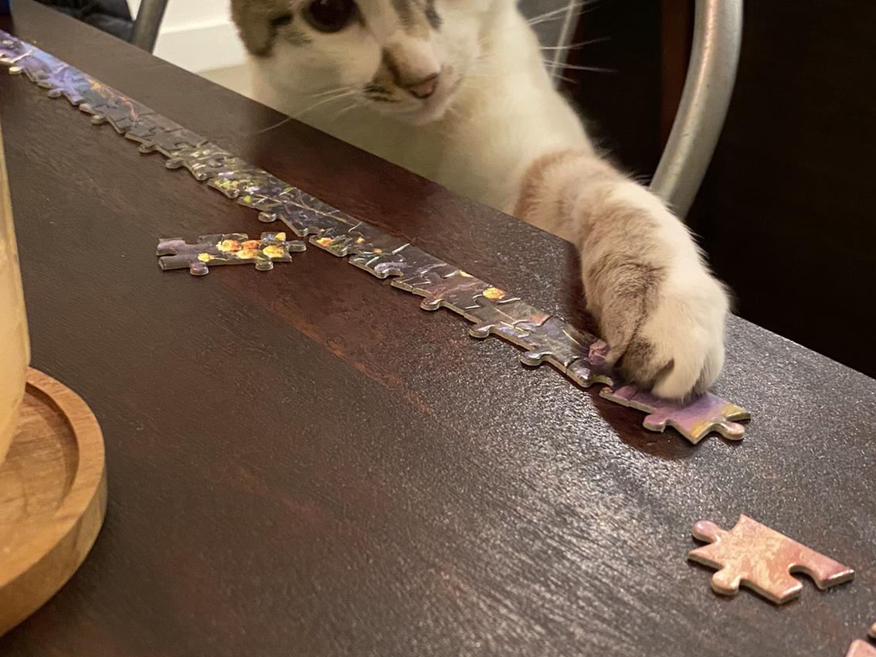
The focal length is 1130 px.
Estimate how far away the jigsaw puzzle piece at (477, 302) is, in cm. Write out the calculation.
Endpoints: (433, 285), (533, 335)
Real size ≈ 3.4 cm
Size in pixels = √((533 - 433)² + (335 - 285)²) = 112 px
Distance = focal length · real size / size in pixels = 1130 · 3.4 / 112 = 34.3 cm
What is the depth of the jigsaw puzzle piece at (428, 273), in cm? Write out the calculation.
Endpoints: (402, 249), (467, 281)
Real size ≈ 2.3 cm
Size in pixels = √((467 - 402)² + (281 - 249)²) = 72 px
Distance = focal length · real size / size in pixels = 1130 · 2.3 / 72 = 36.1 cm
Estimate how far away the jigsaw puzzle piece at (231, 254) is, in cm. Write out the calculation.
Endpoints: (157, 260), (306, 248)
Real size ≈ 4.9 cm
Size in pixels = √((306 - 157)² + (260 - 248)²) = 149 px
Distance = focal length · real size / size in pixels = 1130 · 4.9 / 149 = 37.2 cm
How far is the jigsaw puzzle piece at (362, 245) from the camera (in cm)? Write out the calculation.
Endpoints: (308, 241), (404, 248)
Real size ≈ 3.2 cm
Size in pixels = √((404 - 308)² + (248 - 241)²) = 96 px
Distance = focal length · real size / size in pixels = 1130 · 3.2 / 96 = 37.7 cm
